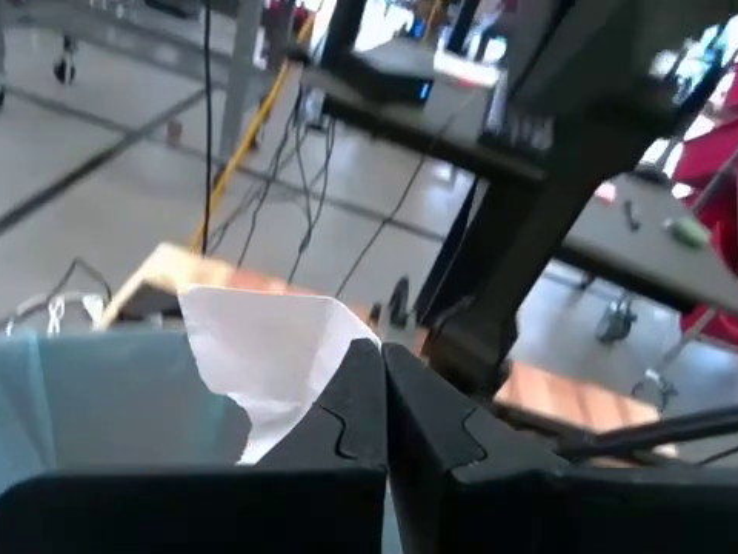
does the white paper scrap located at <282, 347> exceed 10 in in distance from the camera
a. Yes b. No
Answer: b.
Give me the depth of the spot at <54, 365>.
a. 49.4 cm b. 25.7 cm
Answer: b.
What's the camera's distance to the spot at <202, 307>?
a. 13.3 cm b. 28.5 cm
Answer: a.
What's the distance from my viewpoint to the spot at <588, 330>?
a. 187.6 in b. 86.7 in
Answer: b.
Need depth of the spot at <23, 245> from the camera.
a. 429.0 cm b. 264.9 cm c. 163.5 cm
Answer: c.
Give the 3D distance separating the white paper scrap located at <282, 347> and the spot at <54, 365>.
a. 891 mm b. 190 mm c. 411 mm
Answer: b.
